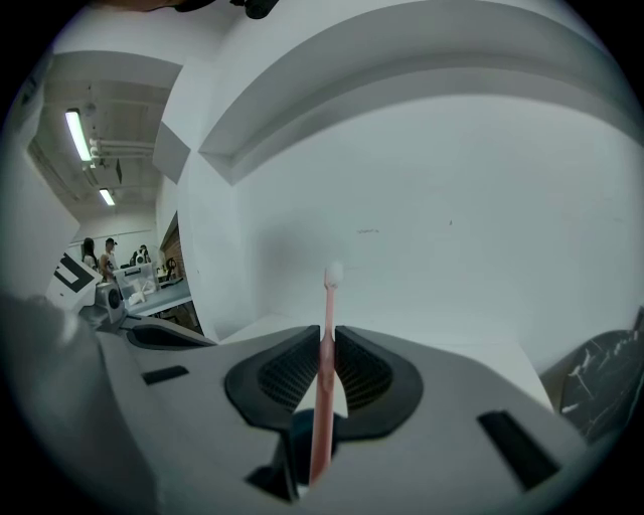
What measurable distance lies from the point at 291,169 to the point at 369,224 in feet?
0.898

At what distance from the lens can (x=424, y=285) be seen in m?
0.281

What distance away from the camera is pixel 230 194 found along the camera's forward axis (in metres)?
0.564

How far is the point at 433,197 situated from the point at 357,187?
0.157 metres

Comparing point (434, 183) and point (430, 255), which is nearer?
point (434, 183)

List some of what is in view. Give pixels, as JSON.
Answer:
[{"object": "toothbrush", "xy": [328, 322]}, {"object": "dark cup", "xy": [295, 436]}]

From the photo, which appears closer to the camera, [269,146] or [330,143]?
[330,143]

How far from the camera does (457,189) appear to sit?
21.3cm

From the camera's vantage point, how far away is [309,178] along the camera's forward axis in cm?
37.5

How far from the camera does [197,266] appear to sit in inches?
18.08

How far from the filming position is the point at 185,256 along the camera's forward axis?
53.2cm

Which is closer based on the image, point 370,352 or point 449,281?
point 370,352

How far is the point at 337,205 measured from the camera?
351 mm

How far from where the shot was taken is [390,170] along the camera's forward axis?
10.68 inches

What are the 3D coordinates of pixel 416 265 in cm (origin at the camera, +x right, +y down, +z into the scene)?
(19.2, 2.6, 28.3)

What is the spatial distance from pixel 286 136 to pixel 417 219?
1.396ft

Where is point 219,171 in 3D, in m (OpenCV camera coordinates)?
(-0.423, -0.334, 0.510)

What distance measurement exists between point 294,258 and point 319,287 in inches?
4.57
